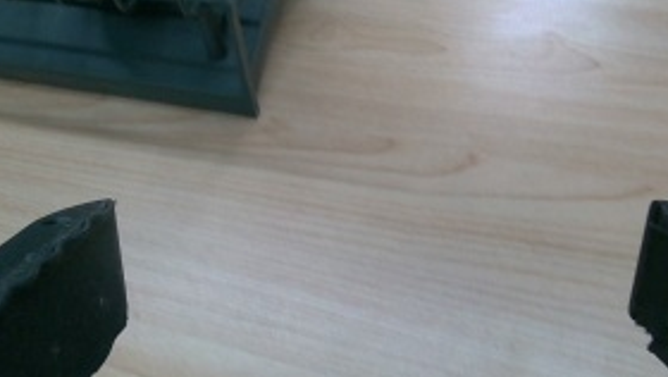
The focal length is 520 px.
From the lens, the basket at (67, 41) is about 23.4 cm away.
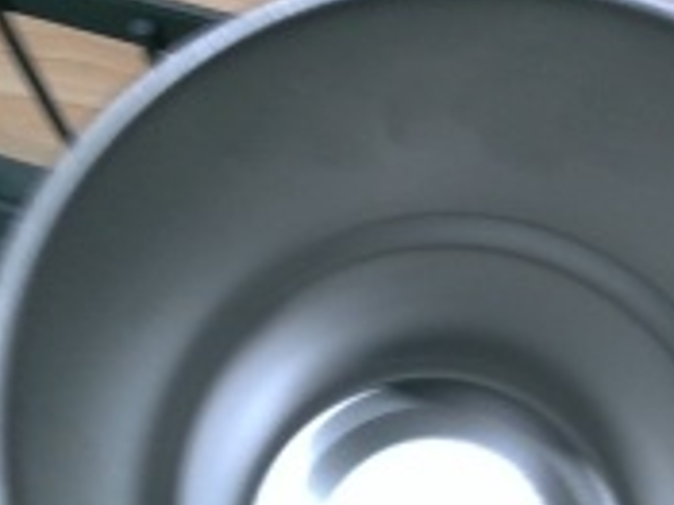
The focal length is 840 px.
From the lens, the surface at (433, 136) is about 8.1 cm away.
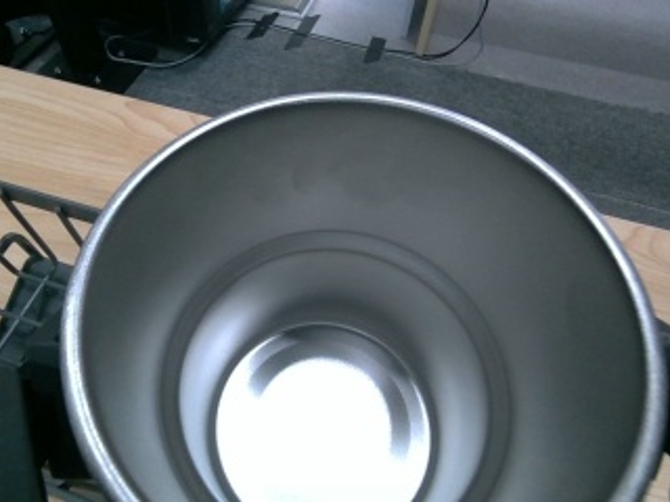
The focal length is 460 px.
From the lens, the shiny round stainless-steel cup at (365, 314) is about 10.4 cm away.
